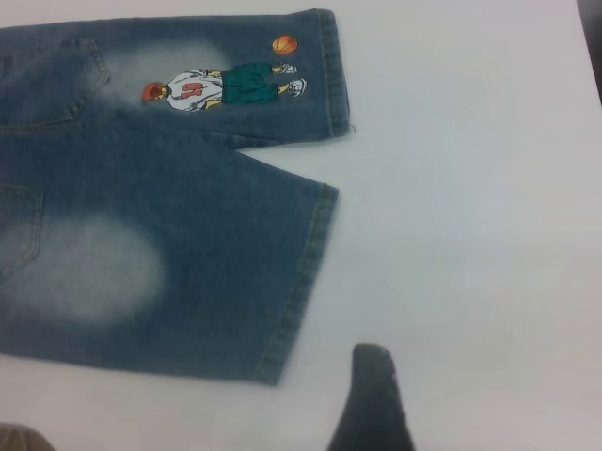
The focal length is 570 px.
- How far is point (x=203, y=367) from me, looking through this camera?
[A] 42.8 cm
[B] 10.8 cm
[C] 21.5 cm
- A
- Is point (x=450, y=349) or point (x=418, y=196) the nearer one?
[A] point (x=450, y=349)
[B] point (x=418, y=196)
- A
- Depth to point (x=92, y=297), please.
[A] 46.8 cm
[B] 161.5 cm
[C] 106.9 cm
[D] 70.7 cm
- A
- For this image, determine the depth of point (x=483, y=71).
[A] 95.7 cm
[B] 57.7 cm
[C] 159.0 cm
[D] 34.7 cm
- B
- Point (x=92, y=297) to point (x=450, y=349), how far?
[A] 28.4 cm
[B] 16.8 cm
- A
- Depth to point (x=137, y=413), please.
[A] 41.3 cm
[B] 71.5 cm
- A
